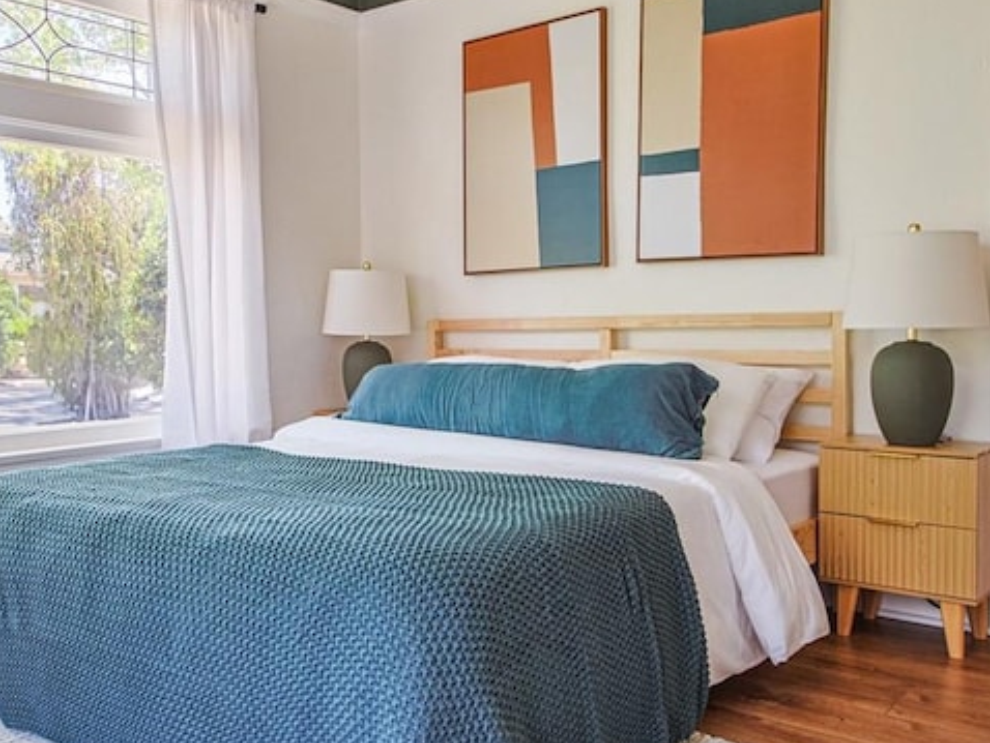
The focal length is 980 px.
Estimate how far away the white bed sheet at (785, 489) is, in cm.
313.3
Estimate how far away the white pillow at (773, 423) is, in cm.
330.3
